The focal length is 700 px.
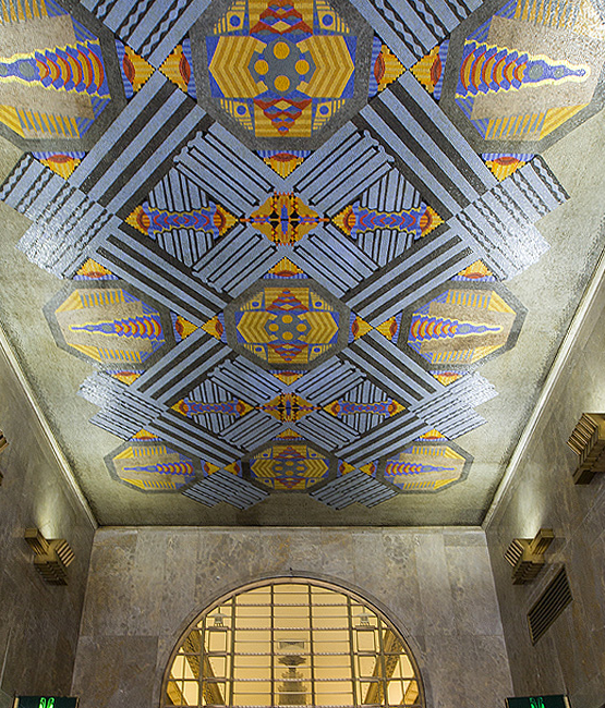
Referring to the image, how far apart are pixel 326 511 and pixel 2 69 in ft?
21.9

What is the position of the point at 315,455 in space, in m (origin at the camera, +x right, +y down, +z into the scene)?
(0.16, 1.23, 8.34)

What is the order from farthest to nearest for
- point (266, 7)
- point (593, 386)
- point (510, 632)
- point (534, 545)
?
point (510, 632) > point (534, 545) > point (593, 386) > point (266, 7)

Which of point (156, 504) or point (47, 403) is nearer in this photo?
point (47, 403)

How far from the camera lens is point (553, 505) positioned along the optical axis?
22.9ft

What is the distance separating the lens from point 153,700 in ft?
27.0

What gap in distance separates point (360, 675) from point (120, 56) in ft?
24.5

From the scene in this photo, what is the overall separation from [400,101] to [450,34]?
52 centimetres

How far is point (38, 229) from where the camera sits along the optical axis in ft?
18.2

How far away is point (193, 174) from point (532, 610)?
19.2 feet

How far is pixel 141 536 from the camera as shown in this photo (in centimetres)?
959

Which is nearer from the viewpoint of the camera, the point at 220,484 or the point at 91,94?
the point at 91,94

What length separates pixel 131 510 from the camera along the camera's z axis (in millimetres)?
9346

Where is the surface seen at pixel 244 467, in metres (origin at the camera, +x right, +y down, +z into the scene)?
(-0.72, 1.41, 8.53)

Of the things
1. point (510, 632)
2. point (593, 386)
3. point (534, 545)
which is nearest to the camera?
point (593, 386)

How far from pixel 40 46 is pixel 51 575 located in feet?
17.8

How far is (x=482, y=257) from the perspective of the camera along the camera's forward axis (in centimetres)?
588

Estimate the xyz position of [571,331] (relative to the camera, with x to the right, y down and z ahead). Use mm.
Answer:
(2456, -194, 6455)

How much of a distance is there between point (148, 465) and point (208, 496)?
1013 millimetres

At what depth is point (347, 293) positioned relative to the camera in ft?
20.4

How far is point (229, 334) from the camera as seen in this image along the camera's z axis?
6.59 meters

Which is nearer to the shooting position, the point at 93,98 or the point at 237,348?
the point at 93,98

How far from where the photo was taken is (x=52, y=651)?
773 cm
